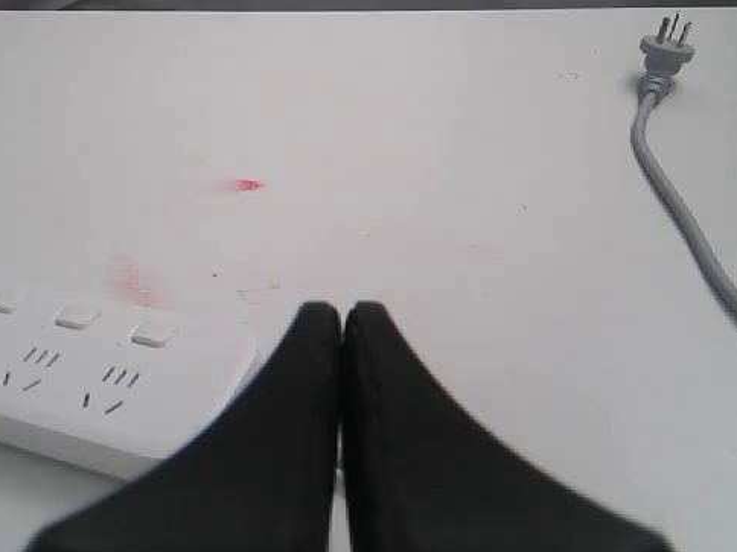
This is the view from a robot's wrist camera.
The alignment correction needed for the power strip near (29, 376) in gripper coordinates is 5.0 inches left and 4.5 inches down.
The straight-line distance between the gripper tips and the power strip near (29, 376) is 9.6 inches.
